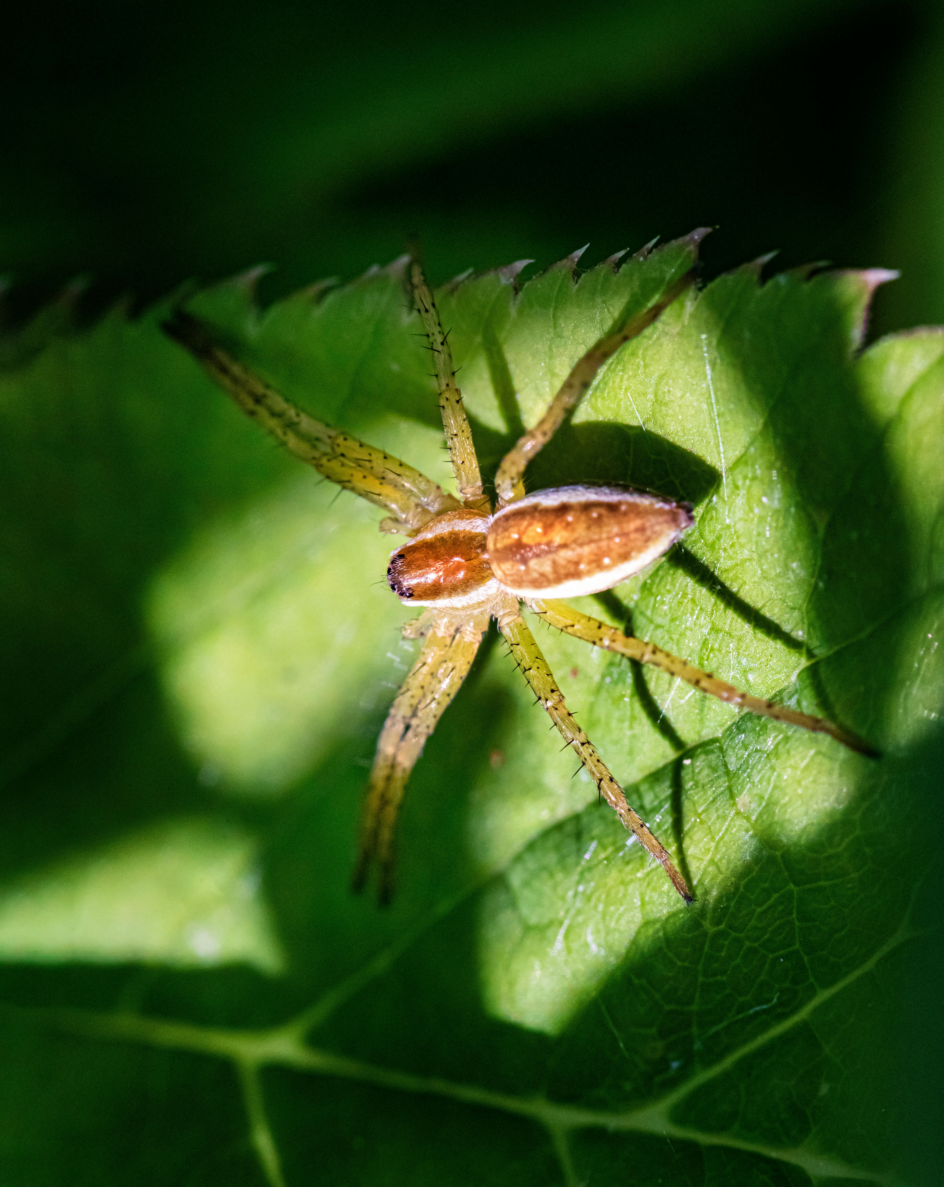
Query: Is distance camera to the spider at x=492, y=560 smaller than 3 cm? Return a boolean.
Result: false
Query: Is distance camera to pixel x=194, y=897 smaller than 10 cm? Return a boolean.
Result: true
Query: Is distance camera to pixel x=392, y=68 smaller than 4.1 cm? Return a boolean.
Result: false
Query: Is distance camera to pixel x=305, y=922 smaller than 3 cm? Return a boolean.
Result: false
